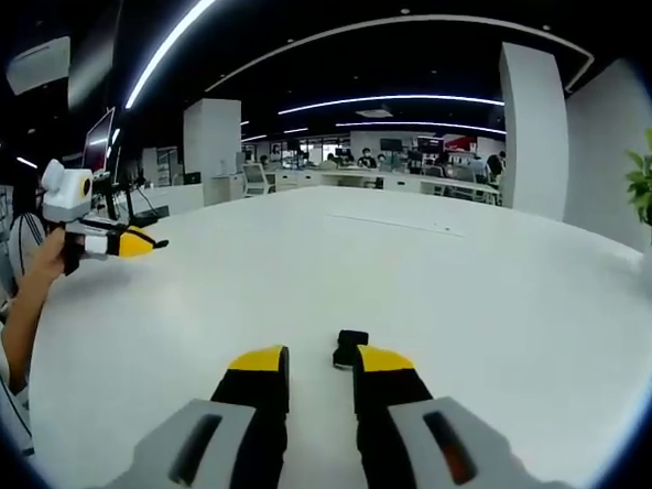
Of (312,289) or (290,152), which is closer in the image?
(312,289)

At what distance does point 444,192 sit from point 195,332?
10.014 ft

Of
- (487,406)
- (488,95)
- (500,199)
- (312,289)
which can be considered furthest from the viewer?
(488,95)

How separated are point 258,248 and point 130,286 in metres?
0.194

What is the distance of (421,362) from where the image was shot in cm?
12.8

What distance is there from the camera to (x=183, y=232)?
1.390 ft

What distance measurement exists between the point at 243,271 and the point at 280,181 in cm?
323.6

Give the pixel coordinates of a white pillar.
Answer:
[533, 134]

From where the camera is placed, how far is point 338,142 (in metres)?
5.448

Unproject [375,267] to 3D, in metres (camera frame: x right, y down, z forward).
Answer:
(0.058, 0.026, 0.268)

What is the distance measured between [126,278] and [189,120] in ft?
19.032

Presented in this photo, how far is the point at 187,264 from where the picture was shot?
0.275m

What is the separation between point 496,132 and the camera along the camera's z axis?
4021mm

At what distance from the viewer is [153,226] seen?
50.3 cm

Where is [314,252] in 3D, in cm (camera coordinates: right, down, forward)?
(-1.6, 1.1, 31.4)

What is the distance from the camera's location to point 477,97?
3.229m

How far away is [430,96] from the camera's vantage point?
373.3cm

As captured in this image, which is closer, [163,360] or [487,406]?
[487,406]
